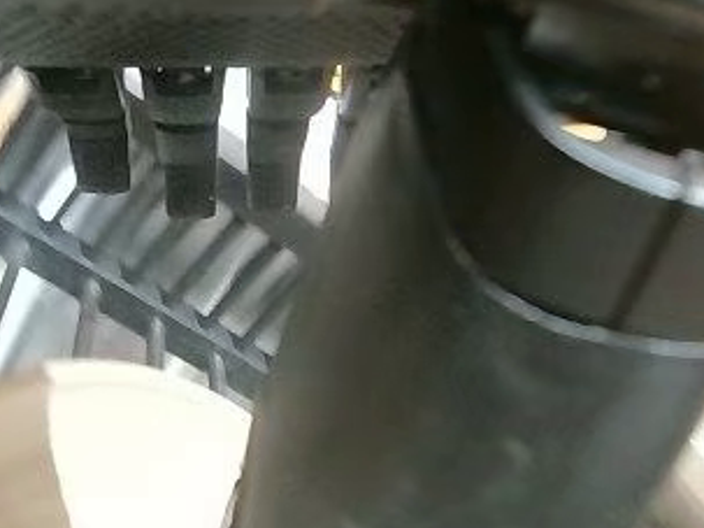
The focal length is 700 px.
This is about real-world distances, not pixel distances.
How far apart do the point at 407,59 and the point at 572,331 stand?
2.6 cm

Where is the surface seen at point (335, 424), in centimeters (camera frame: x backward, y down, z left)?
(-6.9, 1.6, 0.2)

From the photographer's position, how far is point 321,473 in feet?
0.233

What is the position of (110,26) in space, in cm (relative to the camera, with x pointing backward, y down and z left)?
(-7.3, -2.5, 2.6)

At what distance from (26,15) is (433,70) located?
0.042 meters

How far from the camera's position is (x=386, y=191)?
6.1 cm

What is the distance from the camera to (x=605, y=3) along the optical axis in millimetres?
54

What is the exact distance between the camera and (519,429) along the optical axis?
0.202 ft

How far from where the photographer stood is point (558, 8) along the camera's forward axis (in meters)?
0.055

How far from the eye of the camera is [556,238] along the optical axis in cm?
5.4

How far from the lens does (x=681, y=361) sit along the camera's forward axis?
2.31 inches

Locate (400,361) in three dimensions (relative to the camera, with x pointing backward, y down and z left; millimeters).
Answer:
(-62, 9, -4)

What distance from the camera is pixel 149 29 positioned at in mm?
74

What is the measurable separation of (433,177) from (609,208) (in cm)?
1.3

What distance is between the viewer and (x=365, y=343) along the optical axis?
6.4 cm

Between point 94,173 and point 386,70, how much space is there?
0.093 m
